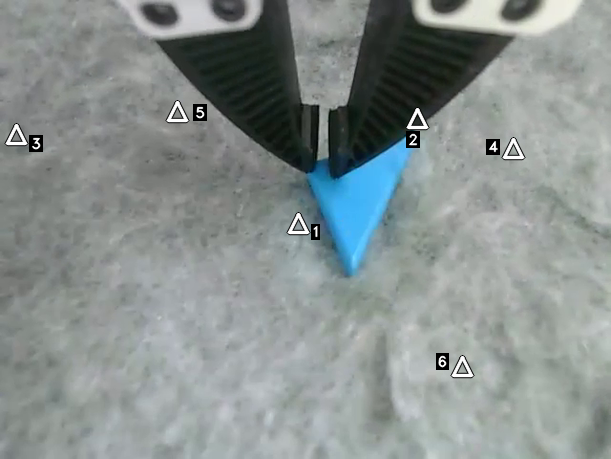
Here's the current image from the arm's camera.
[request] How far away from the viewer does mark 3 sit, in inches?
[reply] 5.0 in.
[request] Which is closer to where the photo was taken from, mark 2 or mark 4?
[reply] Mark 2.
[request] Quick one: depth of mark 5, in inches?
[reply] 5.2 in.
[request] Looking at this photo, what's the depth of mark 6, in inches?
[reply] 4.0 in.
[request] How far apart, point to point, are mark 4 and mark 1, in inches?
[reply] 2.7 in.
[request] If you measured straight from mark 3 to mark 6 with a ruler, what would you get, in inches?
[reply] 5.4 in.
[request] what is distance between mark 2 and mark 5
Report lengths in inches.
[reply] 2.9 in.
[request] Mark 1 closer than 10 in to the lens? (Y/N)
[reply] Y.
